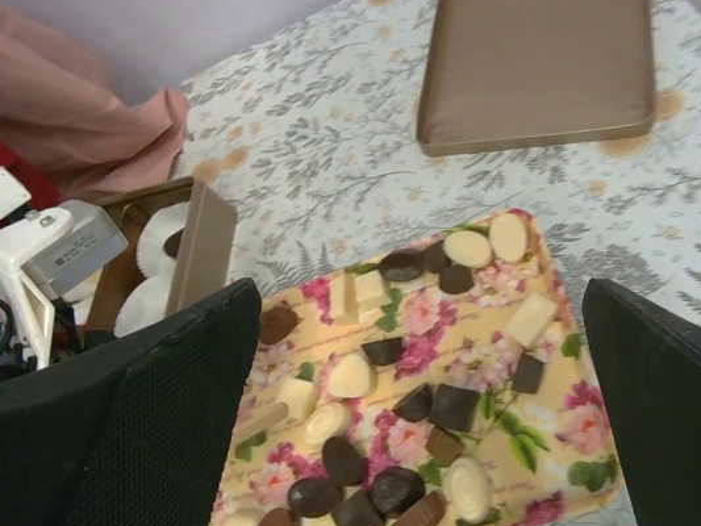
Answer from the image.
How far must the end effector move forward until its tips are level with the flowered tray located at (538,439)?
Options: 0.062 meters | 0.043 meters
Answer:
0.043 meters
How far is the chocolate located at (314,496) in front of your fingers, counting only the gripper's forward direction? (in metres)
Answer:
0.019 meters.
Horizontal alignment with the flowered tray requires moving which way, left or right?
Options: right | left
Answer:
right
The chocolate located at (314,496) left of the gripper?
Options: Yes | No
Answer:
Yes
